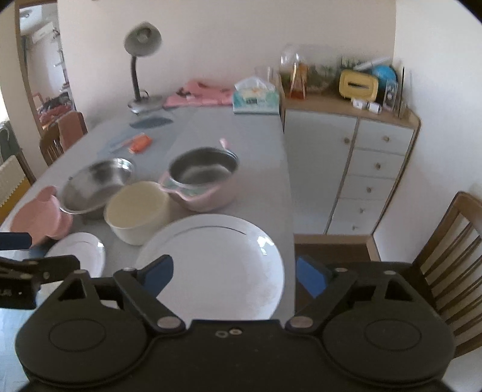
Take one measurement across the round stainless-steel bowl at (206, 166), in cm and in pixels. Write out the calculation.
Real span ≈ 12.5 cm
Opposite edges: (169, 174), (238, 159)
Span in pixels = √((238 − 169)² + (174 − 159)²) = 71 px
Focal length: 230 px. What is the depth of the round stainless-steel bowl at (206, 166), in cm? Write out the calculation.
Depth = focal length × real span ÷ span in pixels = 230 × 12.5 ÷ 71 = 40.5 cm
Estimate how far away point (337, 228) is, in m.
1.148
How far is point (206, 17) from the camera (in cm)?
75.9
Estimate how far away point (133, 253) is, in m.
0.341
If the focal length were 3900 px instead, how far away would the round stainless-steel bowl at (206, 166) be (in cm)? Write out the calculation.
Depth = focal length × real span ÷ span in pixels = 3900 × 12.5 ÷ 71 = 686.6 cm
